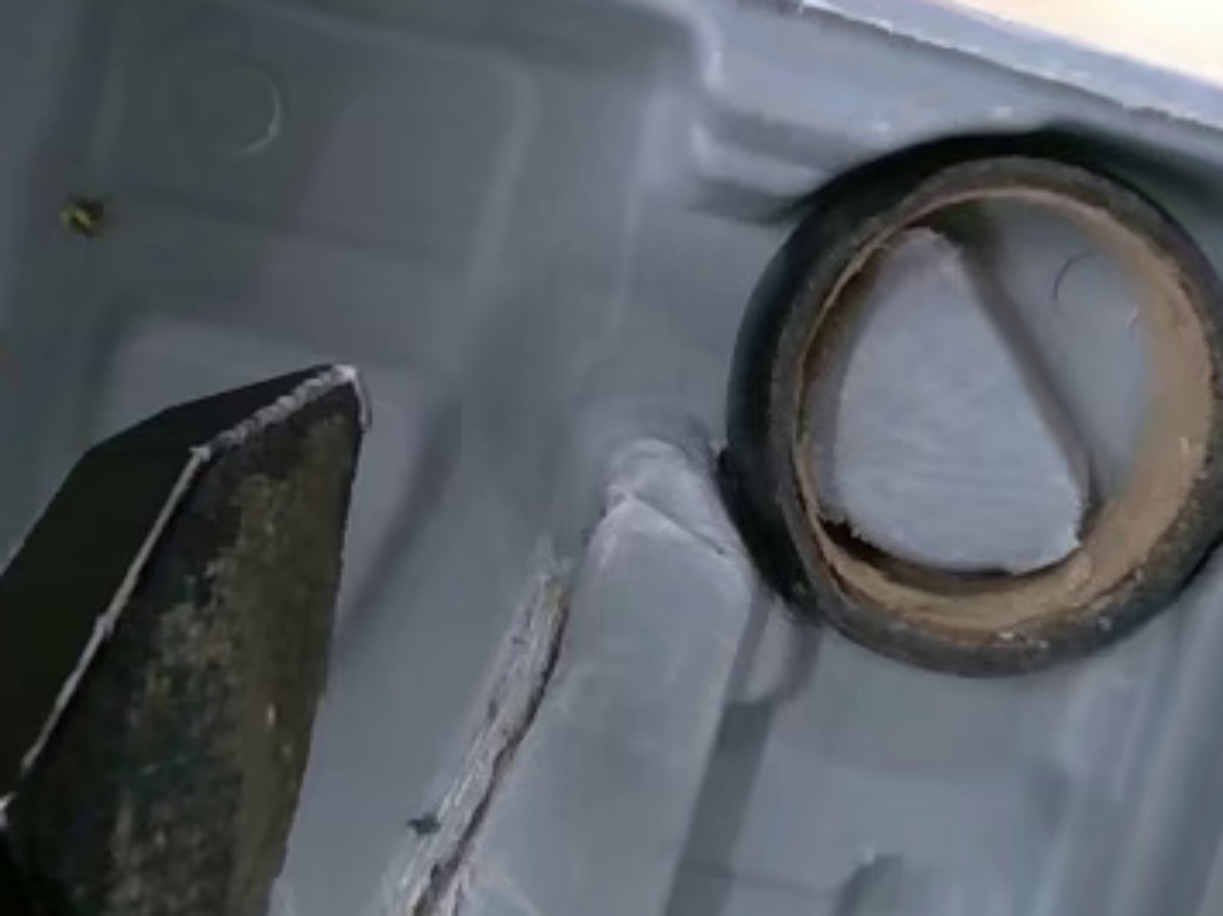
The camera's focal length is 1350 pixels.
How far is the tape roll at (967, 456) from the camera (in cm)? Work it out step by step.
Real size ≈ 4.1 cm
Edges: (872, 648), (1108, 177)
Size in the image = √((1108 - 872)² + (648 - 177)²) = 527 px
Depth = focal length · real size / size in the image = 1350 · 4.1 / 527 = 10.5 cm
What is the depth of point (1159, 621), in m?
0.108
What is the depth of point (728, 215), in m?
0.106
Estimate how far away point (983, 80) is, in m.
0.098
